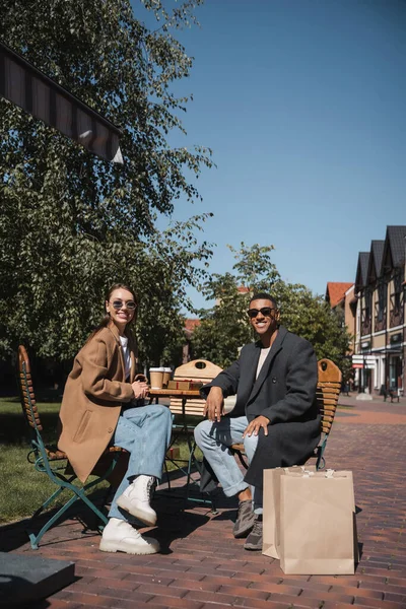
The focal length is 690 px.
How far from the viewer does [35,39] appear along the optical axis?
12602 mm

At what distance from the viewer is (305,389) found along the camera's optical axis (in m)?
4.85

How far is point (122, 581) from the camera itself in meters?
3.74

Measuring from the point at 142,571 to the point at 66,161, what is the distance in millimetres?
9913

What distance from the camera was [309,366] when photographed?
4949 millimetres

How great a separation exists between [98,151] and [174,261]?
839 cm

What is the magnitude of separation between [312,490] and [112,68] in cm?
1095

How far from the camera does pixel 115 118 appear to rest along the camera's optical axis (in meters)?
13.1

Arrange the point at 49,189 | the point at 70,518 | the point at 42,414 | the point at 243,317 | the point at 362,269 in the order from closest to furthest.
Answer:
the point at 70,518, the point at 49,189, the point at 42,414, the point at 243,317, the point at 362,269

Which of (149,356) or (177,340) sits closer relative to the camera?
(177,340)

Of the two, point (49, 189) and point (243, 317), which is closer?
point (49, 189)

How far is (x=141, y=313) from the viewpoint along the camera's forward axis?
12148mm

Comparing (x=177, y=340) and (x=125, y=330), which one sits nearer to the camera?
(x=125, y=330)

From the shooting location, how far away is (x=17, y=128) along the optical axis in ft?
40.7

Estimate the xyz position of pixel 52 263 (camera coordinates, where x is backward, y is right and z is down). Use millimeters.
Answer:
(-11672, -2552, -696)

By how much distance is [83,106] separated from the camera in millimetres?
3889

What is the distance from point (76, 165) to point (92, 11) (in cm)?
282

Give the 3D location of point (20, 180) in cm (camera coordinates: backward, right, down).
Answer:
(-1141, -302, -206)

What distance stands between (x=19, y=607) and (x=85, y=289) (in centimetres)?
839

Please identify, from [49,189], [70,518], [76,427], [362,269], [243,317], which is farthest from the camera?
[362,269]

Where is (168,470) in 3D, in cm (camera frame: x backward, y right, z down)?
(-828, -41, 199)

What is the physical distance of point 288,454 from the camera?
4.74m

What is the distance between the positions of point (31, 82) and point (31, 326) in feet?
37.8
